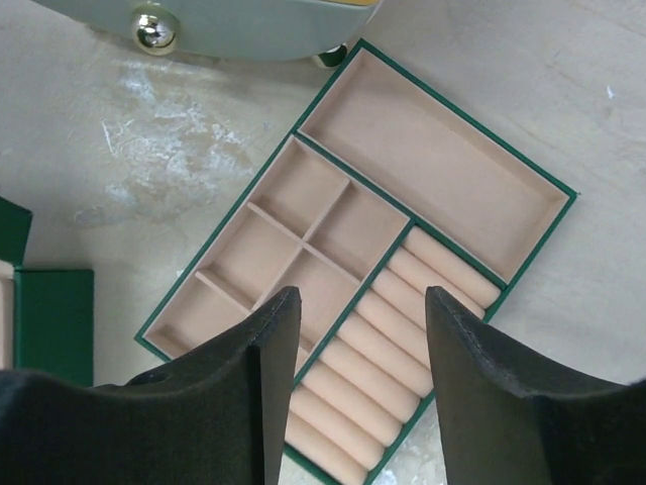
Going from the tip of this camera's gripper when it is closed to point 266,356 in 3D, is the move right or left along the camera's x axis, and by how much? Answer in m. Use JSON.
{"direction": "left", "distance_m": 0.025}

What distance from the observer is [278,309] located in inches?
4.65

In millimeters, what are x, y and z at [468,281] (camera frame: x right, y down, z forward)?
(83, 22, 241)

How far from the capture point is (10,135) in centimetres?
29.4

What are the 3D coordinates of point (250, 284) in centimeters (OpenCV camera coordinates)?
(-4.3, 2.6, 27.2)

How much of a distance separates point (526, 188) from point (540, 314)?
0.08m

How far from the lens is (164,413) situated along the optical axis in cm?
5.1

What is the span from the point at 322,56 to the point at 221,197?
0.10 meters

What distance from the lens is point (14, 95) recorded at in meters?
0.30

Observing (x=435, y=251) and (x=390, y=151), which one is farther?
(x=390, y=151)

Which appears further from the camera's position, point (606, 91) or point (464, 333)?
point (606, 91)

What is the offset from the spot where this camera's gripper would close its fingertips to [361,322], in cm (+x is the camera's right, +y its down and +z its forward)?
(0.9, 2.7, 9.7)

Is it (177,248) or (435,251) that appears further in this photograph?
(177,248)

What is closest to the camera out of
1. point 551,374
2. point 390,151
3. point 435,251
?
point 551,374

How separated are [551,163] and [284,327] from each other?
22.0 centimetres

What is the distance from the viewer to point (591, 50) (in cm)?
26.1

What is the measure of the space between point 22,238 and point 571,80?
0.32 metres

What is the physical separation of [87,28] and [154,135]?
8.3 centimetres

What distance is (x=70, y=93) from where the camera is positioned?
0.29 meters

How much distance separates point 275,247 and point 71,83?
167 mm

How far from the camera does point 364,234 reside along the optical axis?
266 mm

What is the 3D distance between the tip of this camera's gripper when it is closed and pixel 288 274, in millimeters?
123

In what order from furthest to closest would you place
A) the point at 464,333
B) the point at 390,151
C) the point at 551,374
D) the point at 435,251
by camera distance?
the point at 390,151
the point at 435,251
the point at 464,333
the point at 551,374

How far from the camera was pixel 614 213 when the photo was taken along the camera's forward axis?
253 millimetres

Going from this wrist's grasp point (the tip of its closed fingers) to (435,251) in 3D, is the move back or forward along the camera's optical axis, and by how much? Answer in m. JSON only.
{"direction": "forward", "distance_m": 0.095}

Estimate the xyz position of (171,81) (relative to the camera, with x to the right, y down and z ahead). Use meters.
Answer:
(-0.095, -0.101, 0.286)

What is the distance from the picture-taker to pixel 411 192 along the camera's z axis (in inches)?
10.45
